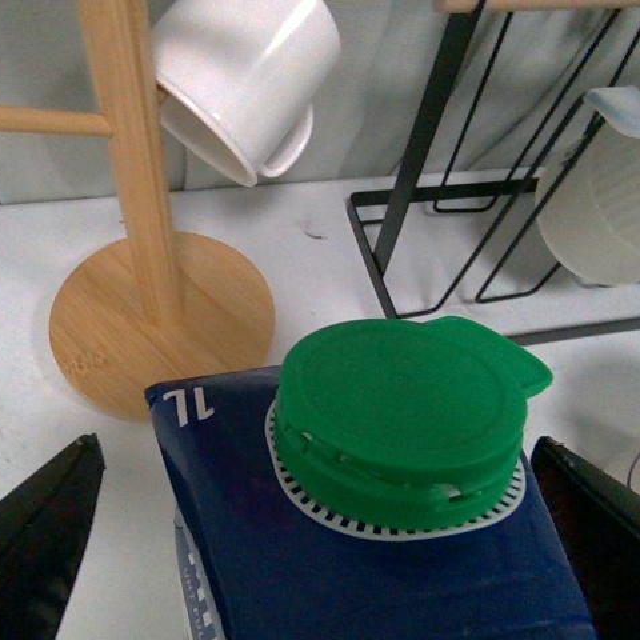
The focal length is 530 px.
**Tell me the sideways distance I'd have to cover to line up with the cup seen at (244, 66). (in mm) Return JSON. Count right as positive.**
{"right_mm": -13}

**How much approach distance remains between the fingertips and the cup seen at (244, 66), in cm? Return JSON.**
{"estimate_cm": 13.7}

